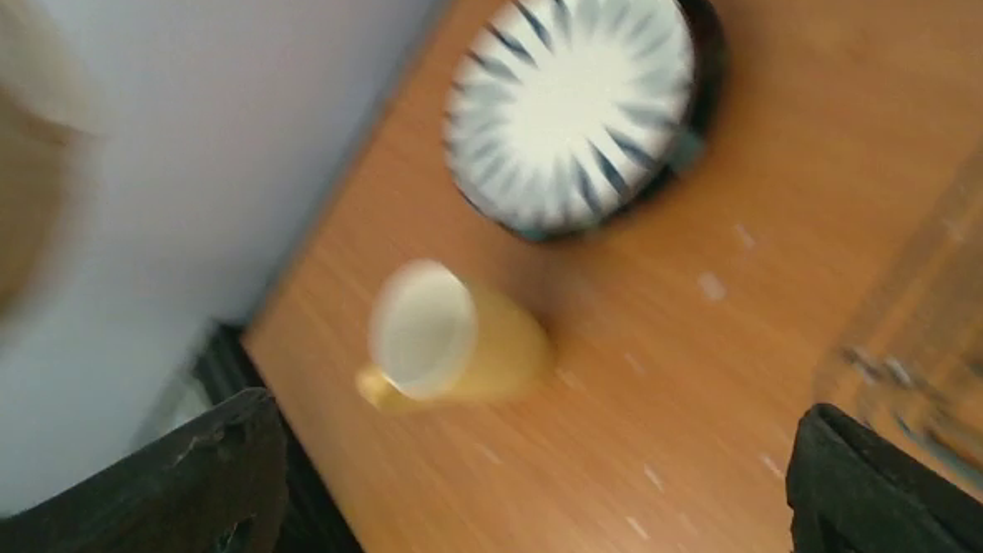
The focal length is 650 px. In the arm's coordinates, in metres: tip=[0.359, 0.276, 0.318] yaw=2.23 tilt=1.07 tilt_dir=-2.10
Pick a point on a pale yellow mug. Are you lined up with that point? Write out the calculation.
Pale yellow mug: pixel (500, 349)
Where the gripper would land if it went straight down: (898, 493)
Error right in the image ≈ -0.200 m
Error up in the image ≈ 0.088 m
Image right, in the arm's axes = (cos(yaw), sin(yaw)) = (cos(2.23), sin(2.23)) = (-0.612, 0.790)
Image up, in the arm's axes = (-sin(yaw), cos(yaw)) = (-0.790, -0.612)
Move = error right × image right + error up × image up = -0.200 × (-0.612, 0.790) + 0.088 × (-0.790, -0.612) = (0.053, -0.212) m
Target = tip + move = (0.359, 0.276) + (0.053, -0.212) = (0.412, 0.064) m
Length of the move = √(0.053² + (-0.212)²) = 0.219 m
Lined up (within 0.02 m)? 0.219 ≥ 0.02, so no
